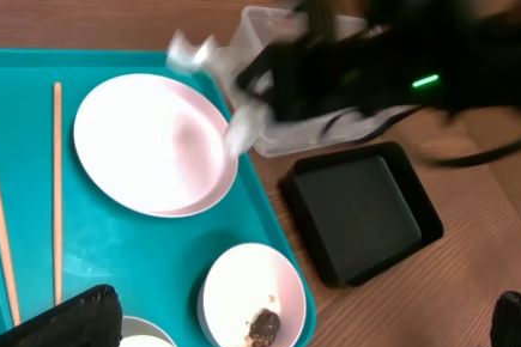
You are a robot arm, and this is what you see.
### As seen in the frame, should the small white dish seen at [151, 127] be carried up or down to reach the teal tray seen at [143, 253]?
down

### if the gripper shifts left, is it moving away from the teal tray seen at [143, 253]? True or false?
false

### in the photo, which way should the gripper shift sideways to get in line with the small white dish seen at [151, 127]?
left

